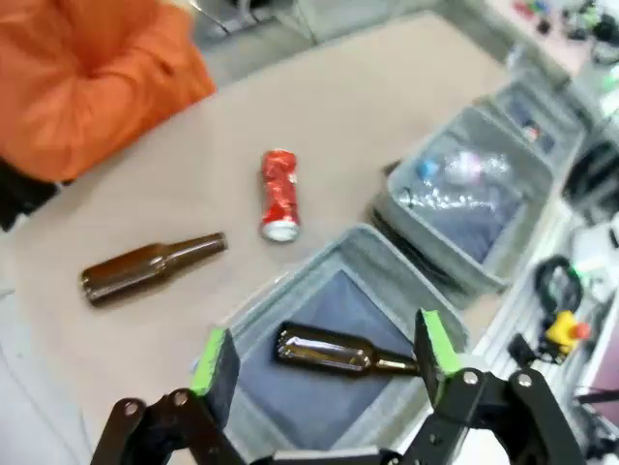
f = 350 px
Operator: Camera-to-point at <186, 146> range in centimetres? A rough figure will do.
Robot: 52 centimeters
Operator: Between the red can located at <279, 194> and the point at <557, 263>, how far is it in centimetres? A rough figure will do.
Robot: 70 centimeters
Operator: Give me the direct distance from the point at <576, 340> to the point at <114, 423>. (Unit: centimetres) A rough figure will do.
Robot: 84 centimeters
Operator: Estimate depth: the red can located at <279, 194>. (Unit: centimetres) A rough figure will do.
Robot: 47 centimeters
